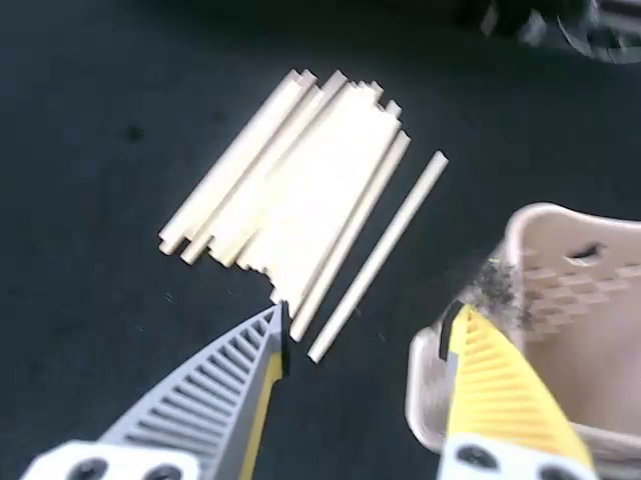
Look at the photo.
Judging by depth only, is pixel (212, 417) nearer to the viewer than pixel (580, 207)? Return JSON.
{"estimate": true}
Which is at less depth: pixel (123, 198) or pixel (379, 447)? Return JSON.
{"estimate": "pixel (379, 447)"}
Camera distance of pixel (343, 46) in cm? Return JSON.
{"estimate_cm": 41.1}
Please identify which of pixel (300, 39) and pixel (629, 192) is nearest the camera. Return JSON.
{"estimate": "pixel (629, 192)"}
